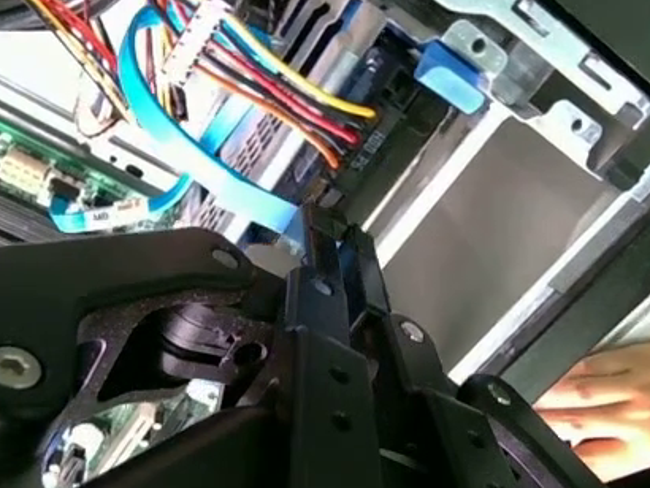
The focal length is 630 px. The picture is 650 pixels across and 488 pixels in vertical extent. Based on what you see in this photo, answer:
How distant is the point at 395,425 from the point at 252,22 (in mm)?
197

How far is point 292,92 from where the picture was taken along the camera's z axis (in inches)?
5.94

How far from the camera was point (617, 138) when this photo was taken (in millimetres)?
164

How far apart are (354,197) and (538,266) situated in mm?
71

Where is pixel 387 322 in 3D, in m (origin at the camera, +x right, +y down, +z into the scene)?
(0.012, 0.016, 0.127)

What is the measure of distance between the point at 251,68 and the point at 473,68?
0.179 ft

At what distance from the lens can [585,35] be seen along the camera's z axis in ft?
0.477

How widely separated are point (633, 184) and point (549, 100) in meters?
0.030

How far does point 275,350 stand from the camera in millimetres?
103

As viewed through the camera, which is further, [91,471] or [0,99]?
[91,471]

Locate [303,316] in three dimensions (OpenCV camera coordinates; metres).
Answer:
(-0.004, 0.012, 0.107)

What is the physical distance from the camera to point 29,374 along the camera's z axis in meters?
0.067

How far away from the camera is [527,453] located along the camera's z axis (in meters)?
0.109

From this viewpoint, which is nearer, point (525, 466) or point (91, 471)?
point (525, 466)

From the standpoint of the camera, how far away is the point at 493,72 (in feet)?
0.511

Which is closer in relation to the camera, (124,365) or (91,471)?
(124,365)

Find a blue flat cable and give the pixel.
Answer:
(173, 138)

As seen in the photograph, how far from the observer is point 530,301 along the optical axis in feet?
0.598
